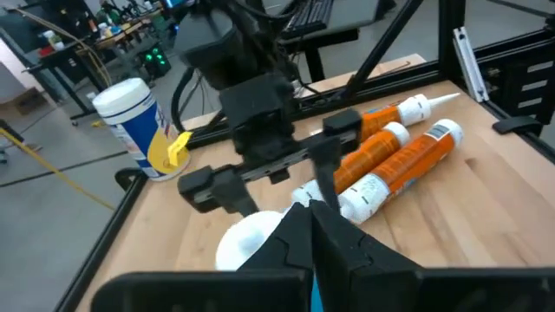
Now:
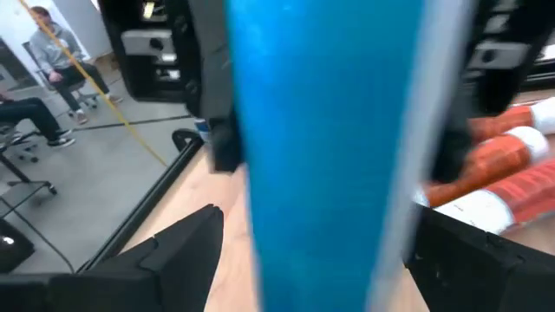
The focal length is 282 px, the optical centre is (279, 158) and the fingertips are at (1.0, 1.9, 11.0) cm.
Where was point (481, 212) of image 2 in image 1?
[368, 189]
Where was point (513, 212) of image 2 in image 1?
[388, 185]
